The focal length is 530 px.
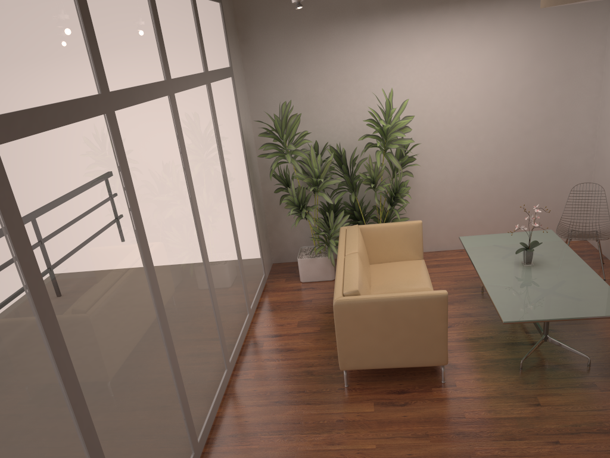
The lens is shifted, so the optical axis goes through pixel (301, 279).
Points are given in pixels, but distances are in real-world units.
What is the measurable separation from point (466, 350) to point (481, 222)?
97.6 inches

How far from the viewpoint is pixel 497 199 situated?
642cm

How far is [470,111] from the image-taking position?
6028 millimetres

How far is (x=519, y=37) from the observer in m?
5.67

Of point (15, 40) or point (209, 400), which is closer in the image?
point (15, 40)

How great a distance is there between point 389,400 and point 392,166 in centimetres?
295

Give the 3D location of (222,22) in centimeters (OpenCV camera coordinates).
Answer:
(-79, -257, 526)

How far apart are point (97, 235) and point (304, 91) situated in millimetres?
4188

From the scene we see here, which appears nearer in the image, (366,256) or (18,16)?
(18,16)

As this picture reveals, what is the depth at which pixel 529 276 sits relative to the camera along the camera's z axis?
4526 mm

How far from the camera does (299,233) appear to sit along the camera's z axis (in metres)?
6.84

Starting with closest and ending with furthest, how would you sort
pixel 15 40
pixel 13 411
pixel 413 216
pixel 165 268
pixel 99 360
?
pixel 13 411 → pixel 15 40 → pixel 99 360 → pixel 165 268 → pixel 413 216

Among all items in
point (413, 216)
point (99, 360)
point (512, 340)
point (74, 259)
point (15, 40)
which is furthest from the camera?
point (413, 216)

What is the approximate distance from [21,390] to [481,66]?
18.5ft

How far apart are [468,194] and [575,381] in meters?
3.00

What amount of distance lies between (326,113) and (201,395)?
3.79 m

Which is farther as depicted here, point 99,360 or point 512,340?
point 512,340

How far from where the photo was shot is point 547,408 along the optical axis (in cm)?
380

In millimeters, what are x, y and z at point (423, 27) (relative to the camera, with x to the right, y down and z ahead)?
(1337, -2745, 5725)

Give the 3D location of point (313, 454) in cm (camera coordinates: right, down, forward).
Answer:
(8, 121, 366)

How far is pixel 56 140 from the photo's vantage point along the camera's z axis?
228cm

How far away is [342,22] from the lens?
5.78m

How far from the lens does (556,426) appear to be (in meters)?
3.63
